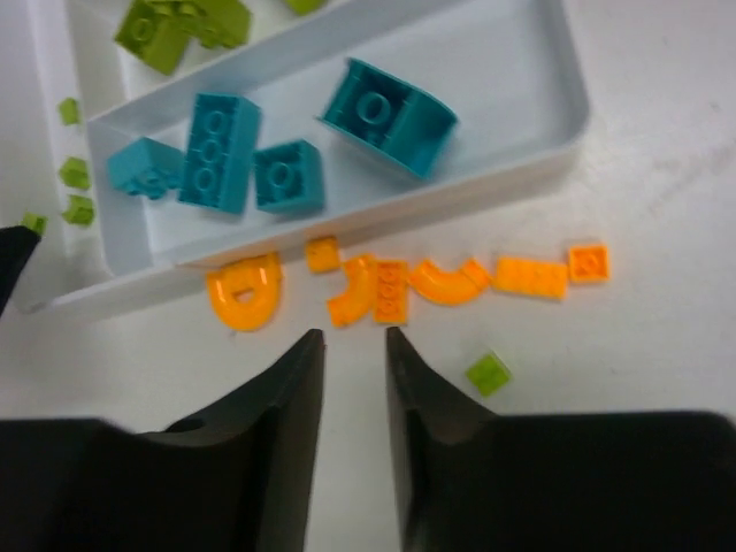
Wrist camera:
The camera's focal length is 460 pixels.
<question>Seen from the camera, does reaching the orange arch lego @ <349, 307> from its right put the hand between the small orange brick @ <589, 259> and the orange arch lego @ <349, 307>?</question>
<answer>Yes.</answer>
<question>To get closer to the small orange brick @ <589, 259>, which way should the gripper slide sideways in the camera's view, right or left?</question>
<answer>Right.</answer>
